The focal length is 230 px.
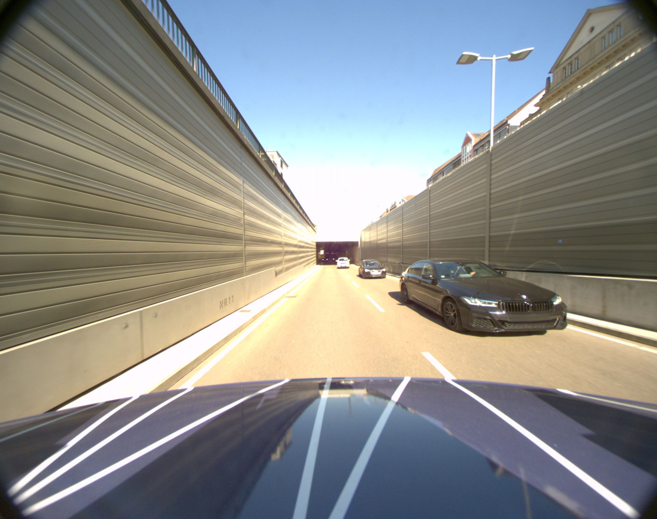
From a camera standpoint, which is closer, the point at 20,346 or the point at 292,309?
the point at 20,346

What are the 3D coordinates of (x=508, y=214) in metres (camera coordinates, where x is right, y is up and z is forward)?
(5.59, 1.50, 7.20)

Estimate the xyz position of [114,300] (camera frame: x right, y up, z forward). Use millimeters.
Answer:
(-2733, -487, 2928)

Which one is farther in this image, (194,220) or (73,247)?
(194,220)

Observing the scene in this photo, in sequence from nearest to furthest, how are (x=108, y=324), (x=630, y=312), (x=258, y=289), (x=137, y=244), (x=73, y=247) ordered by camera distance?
(x=73, y=247), (x=108, y=324), (x=137, y=244), (x=630, y=312), (x=258, y=289)

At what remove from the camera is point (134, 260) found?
128 inches

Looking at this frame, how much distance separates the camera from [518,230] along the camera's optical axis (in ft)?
22.5

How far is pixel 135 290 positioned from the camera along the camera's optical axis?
3.26 m

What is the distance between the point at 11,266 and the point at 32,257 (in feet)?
0.56

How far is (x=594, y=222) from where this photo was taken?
16.0ft

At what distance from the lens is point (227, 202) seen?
625 centimetres

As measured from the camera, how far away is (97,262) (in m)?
2.71

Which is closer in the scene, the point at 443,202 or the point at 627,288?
the point at 627,288

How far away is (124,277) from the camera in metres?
3.09

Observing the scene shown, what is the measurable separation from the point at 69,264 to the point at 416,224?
605 inches

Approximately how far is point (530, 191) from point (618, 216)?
88.1 inches

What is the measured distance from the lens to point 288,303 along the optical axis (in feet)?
29.4

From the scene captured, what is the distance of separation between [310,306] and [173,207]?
549 cm

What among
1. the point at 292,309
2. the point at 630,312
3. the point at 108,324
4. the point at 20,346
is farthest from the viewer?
the point at 292,309

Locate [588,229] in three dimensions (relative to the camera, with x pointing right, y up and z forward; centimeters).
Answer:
(561, 69, 500)

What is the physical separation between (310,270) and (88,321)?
2715cm

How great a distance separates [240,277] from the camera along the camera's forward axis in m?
7.06

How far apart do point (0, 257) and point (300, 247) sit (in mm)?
18745
